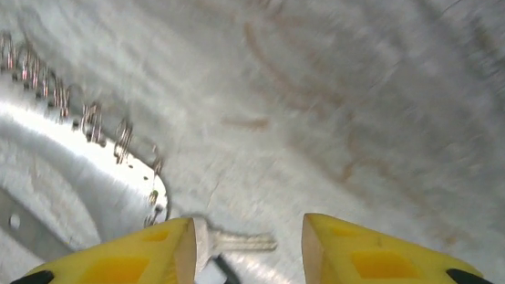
Input: Please estimate how far the key at (214, 241) lies ahead of the gripper tips along its pointing axis.
Output: Around 2.4 inches to go.
Input: Follow the gripper's pointing line: does it get within 1 inch of the key at (214, 241)?
Output: no
